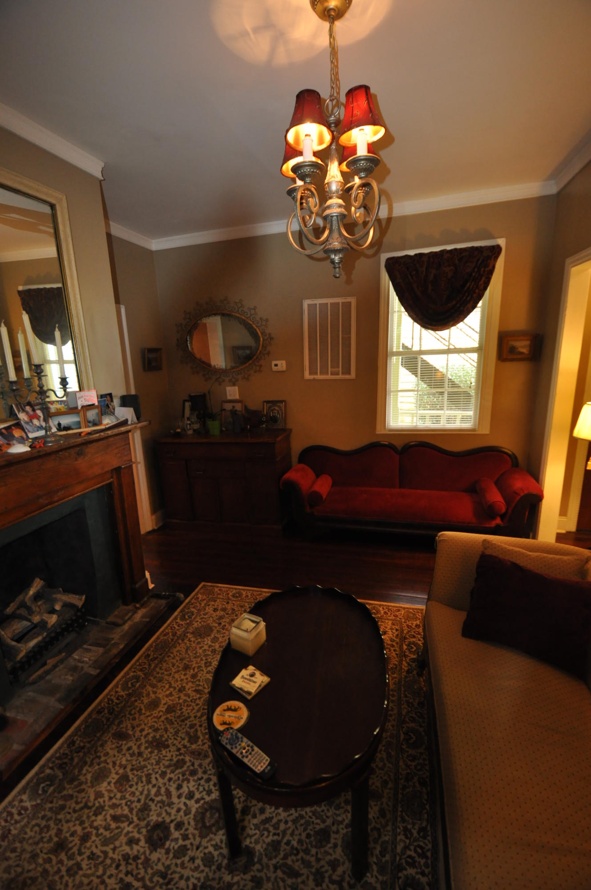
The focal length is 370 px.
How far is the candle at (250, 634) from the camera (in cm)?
138.8
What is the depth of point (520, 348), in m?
2.84
